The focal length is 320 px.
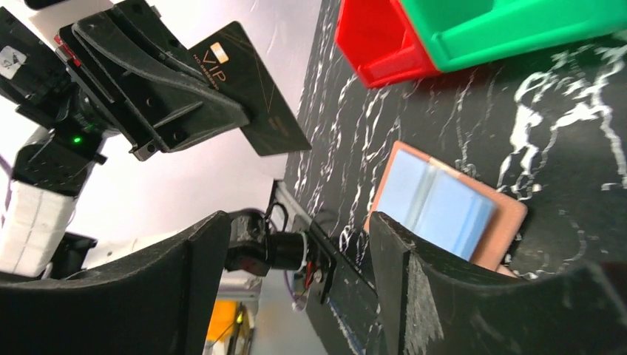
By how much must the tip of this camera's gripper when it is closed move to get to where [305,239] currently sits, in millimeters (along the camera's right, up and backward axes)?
(-5, -75, -361)

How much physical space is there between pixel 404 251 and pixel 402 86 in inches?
11.28

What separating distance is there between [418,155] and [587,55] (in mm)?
139

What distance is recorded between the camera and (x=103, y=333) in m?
0.060

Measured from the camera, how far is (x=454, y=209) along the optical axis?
0.226m

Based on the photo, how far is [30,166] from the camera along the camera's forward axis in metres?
0.299

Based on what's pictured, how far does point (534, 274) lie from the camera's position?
0.183 metres

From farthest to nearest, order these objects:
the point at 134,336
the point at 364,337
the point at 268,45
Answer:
1. the point at 268,45
2. the point at 364,337
3. the point at 134,336

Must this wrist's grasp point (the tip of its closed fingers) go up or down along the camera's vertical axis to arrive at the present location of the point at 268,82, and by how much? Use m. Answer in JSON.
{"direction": "up", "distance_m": 0.074}

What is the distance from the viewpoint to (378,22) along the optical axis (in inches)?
12.92

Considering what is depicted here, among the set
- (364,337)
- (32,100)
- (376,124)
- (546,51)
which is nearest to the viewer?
(546,51)

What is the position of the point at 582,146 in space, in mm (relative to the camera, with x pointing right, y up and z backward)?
(144, 18, -171)

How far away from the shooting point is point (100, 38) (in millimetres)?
200

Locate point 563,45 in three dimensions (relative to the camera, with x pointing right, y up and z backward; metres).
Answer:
(0.148, 0.081, -0.189)

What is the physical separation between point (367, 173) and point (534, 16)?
0.242m

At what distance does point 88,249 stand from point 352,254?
0.386 m

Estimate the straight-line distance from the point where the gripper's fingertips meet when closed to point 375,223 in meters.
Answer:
0.037

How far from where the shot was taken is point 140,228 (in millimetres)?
726

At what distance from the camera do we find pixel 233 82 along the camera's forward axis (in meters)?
0.194

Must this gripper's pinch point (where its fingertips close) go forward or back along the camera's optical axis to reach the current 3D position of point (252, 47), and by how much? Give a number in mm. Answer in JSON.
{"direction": "forward", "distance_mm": 23}

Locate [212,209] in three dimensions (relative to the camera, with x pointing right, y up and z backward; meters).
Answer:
(-0.243, -0.069, -0.767)

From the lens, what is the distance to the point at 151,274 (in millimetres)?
78

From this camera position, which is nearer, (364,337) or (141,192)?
(364,337)

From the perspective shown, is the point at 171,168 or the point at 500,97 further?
the point at 171,168

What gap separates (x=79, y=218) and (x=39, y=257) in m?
0.350

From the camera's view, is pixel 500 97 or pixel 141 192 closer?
pixel 500 97

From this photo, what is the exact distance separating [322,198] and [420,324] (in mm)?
434
